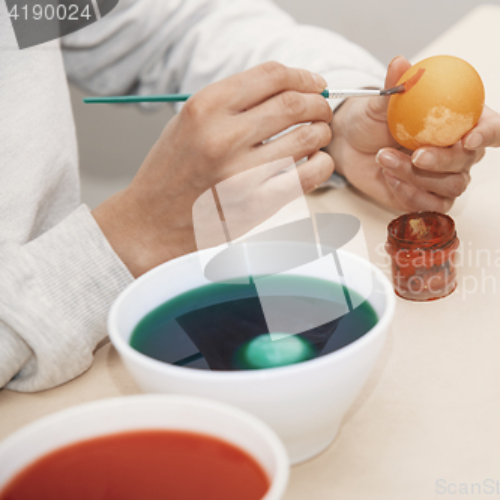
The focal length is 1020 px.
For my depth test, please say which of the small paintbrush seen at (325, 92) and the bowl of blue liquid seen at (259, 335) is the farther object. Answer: The small paintbrush.
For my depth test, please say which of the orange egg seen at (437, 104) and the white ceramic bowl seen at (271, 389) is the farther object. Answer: The orange egg.
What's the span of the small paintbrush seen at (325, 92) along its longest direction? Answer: Approx. 19.9 cm.
